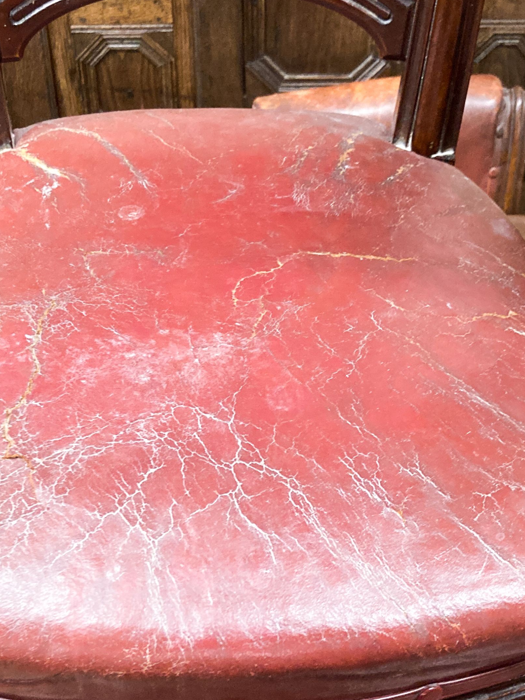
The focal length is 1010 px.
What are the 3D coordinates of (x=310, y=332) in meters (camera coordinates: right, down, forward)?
(0.03, -0.01, 0.66)

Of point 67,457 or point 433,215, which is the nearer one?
point 67,457

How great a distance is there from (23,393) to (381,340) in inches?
9.1

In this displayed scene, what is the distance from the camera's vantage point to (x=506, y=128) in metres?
1.24

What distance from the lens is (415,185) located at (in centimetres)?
82

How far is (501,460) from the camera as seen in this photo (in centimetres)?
59

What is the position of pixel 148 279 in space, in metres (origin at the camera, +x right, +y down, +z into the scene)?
(-0.08, -0.05, 0.70)

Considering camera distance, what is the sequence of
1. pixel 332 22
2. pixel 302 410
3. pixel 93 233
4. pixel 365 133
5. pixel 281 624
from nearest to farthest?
pixel 281 624, pixel 302 410, pixel 93 233, pixel 365 133, pixel 332 22

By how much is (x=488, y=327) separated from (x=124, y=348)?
0.80 feet

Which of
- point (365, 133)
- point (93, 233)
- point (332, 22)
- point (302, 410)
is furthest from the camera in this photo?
point (332, 22)

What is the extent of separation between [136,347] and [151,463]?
0.10 meters

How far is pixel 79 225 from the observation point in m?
0.76

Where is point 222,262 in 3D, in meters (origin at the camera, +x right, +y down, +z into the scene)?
(-0.03, -0.06, 0.72)

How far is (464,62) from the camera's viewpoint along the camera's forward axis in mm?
850

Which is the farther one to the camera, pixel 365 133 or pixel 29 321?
pixel 365 133

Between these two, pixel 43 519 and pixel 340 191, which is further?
pixel 340 191

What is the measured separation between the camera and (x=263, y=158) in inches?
33.0

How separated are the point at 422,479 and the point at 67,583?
0.20m

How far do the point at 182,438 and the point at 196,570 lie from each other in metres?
0.09

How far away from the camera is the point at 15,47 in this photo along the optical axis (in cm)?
84

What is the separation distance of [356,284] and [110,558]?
278 millimetres

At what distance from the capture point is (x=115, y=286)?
0.70 metres

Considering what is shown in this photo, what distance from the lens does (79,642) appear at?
0.51 m
